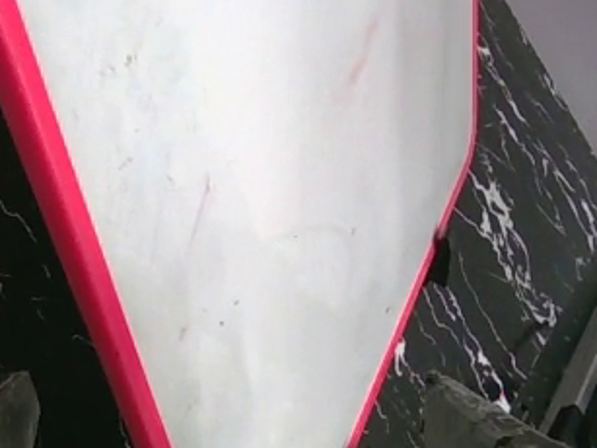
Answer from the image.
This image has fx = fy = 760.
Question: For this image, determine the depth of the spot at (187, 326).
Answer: 166 mm

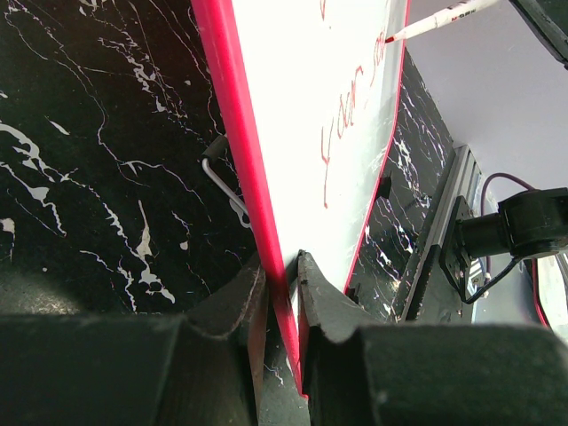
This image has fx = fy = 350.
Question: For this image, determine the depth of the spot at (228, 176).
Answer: 262 mm

